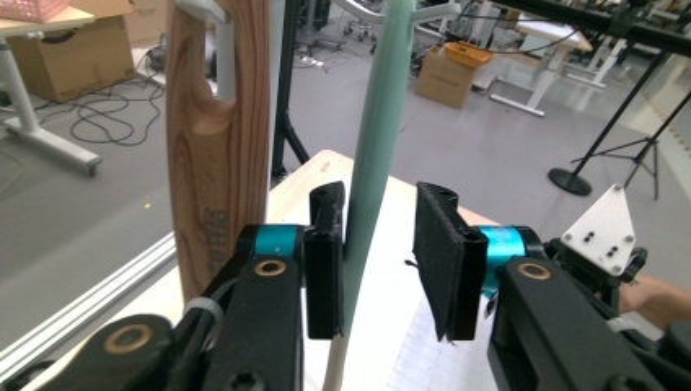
camera distance: point [134, 21] less than point [426, 74]? -> yes
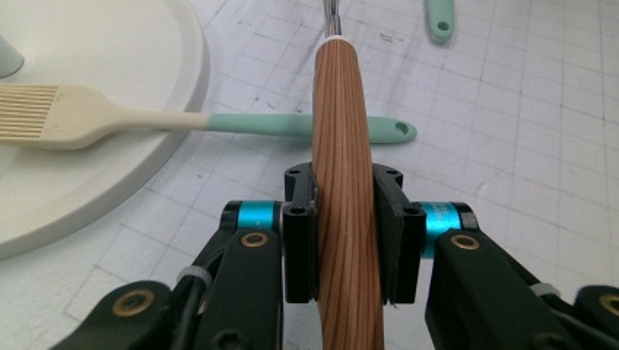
camera distance: point [193, 203] less than the whisk at [345, 219]? -> no
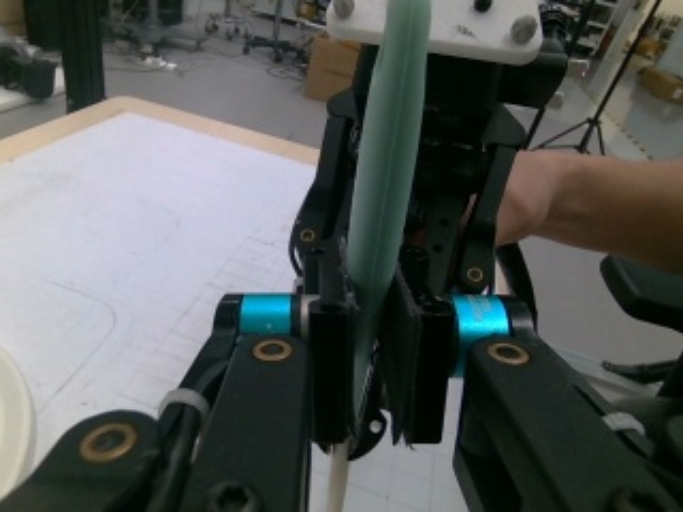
camera distance: point [146, 22] less than the green handle at [387, 182]? -> no
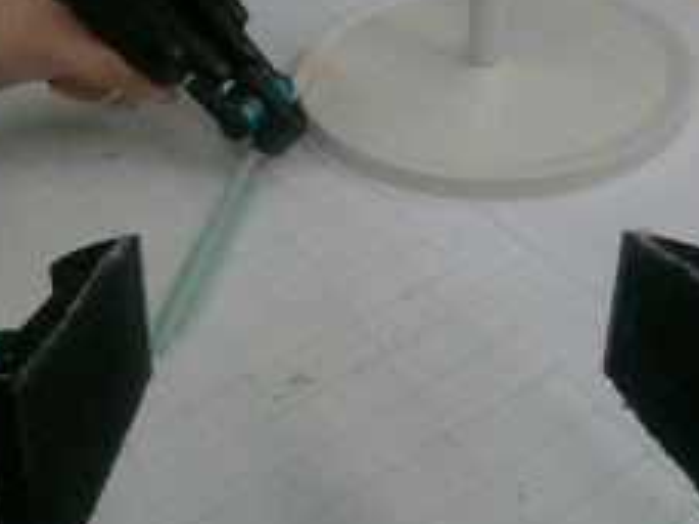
camera distance: point [430, 81] less than point [298, 311]? -> no
